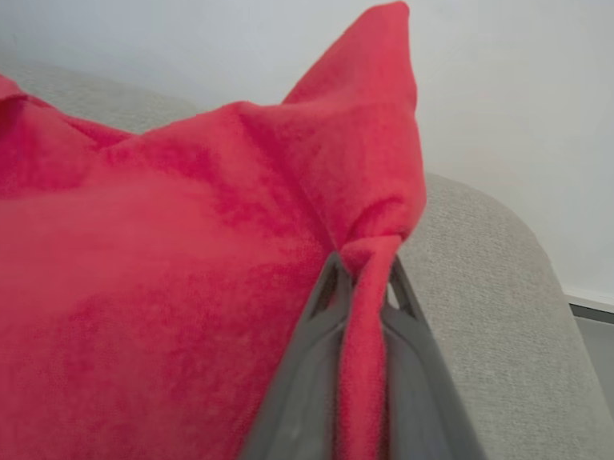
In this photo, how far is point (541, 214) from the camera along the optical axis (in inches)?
18.53

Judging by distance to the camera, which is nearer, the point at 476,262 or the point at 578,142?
the point at 476,262

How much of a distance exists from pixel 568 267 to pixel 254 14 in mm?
537

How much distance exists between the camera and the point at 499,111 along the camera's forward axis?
0.387m

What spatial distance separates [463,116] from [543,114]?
0.276 feet

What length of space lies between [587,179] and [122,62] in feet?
1.711

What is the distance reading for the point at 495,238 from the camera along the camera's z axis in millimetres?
292

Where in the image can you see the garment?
(102, 290)

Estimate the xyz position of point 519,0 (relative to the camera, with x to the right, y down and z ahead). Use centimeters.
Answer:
(18.3, -20.1, 31.8)

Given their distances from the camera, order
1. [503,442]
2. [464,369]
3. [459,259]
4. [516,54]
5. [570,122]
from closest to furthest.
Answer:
[503,442] < [464,369] < [459,259] < [516,54] < [570,122]

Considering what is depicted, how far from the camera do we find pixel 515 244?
0.296m

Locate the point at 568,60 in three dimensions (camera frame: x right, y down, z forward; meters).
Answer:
(0.248, -0.164, 0.342)

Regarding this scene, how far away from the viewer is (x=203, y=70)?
408 mm

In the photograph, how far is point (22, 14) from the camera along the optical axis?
0.398 metres

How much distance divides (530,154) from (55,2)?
48.6 cm

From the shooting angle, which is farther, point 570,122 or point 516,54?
point 570,122

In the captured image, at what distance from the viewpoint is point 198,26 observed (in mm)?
381

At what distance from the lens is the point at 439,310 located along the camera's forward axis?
0.711ft
